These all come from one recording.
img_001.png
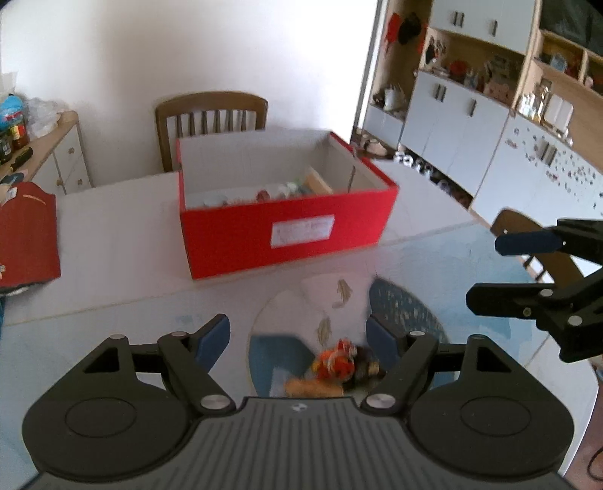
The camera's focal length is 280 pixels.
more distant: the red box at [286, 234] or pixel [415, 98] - Pixel [415, 98]
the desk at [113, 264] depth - 332 mm
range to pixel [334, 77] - 1113 mm
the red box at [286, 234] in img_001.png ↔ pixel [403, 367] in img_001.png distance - 270 mm
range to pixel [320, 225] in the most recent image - 347 mm
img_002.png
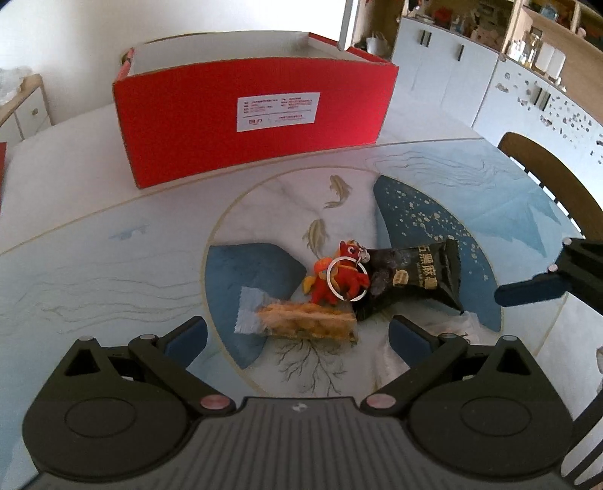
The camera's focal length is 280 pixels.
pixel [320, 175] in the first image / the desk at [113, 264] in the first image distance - 406 mm
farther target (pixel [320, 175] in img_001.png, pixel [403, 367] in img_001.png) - Pixel [320, 175] in img_001.png
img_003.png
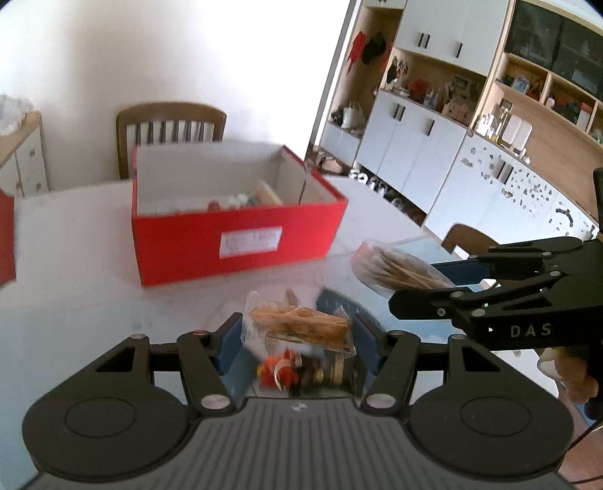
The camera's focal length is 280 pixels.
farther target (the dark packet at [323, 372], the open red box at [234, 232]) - The open red box
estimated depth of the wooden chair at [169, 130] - 1000 mm
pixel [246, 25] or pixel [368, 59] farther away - Pixel [368, 59]
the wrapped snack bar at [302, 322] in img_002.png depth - 152 mm
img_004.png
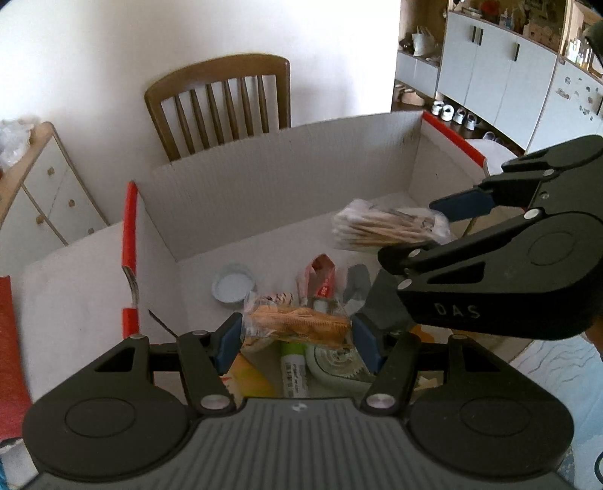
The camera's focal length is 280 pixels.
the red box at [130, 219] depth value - 163 mm
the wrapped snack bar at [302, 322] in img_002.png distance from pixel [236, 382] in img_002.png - 51 mm
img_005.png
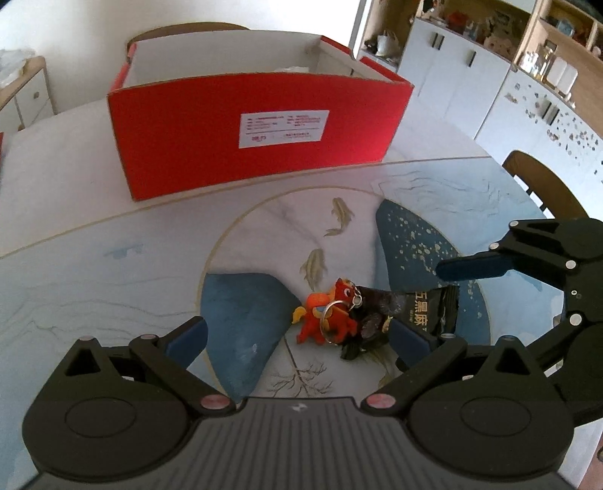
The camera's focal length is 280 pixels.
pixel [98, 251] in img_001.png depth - 344 mm
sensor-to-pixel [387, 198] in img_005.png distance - 282 mm
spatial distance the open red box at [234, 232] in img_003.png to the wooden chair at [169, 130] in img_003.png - 945 mm
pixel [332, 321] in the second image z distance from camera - 153 mm
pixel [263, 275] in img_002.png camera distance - 189 mm
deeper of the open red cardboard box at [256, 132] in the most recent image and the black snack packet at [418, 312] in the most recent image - The open red cardboard box
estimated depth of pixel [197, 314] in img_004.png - 232 mm
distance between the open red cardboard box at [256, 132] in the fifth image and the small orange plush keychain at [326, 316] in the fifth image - 156 mm
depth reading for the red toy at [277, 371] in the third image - 260 mm
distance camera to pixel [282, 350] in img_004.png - 197 mm
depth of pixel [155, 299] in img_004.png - 165 mm
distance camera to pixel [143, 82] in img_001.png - 812 mm
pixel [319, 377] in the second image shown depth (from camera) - 148 mm
